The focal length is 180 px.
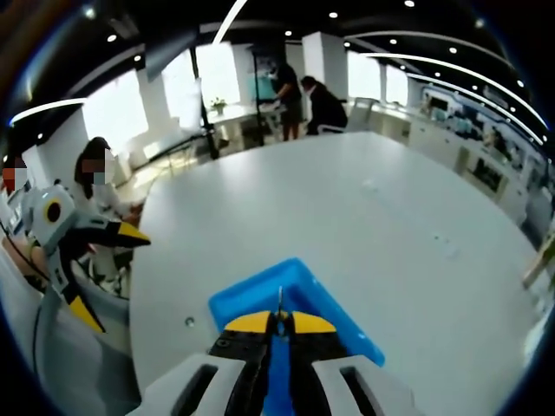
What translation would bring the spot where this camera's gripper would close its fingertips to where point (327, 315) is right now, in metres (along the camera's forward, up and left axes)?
(0.072, -0.051, -0.054)

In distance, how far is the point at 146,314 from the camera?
0.709 feet

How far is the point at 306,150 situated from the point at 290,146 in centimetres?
7.9

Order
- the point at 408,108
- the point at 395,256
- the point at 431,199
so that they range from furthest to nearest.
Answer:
1. the point at 408,108
2. the point at 431,199
3. the point at 395,256

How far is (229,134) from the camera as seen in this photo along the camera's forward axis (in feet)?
8.359

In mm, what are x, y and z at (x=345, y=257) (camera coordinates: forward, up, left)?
(285, -58, -108)

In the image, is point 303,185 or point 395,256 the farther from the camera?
point 303,185

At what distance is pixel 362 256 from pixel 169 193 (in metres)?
0.555

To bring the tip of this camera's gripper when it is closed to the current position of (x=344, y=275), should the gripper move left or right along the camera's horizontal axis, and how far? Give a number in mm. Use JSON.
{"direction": "right", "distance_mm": 95}

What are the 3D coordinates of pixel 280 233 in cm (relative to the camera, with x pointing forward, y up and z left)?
(33.9, -2.1, -0.2)

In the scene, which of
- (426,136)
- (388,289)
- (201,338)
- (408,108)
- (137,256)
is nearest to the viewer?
(201,338)

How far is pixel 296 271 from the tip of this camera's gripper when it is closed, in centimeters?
10.6

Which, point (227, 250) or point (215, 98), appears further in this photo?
point (215, 98)

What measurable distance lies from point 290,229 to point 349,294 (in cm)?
16.3

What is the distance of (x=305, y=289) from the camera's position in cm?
22.6

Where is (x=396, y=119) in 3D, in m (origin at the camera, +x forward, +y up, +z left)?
(2.304, 1.764, -1.998)

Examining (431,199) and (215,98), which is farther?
(215,98)

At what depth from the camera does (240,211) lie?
398 millimetres

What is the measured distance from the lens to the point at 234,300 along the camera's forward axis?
206 millimetres

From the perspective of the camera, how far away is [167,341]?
187 mm

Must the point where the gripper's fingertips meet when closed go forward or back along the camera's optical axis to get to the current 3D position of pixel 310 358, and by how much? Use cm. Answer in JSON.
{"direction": "back", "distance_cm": 6.9}

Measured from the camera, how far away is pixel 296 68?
10.004 ft

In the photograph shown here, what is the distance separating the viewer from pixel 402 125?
7.517 feet

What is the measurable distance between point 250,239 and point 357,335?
0.241m

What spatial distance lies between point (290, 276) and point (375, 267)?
14.4 cm

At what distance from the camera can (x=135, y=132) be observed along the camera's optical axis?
8.728 ft

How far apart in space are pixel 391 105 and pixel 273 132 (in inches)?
140.65
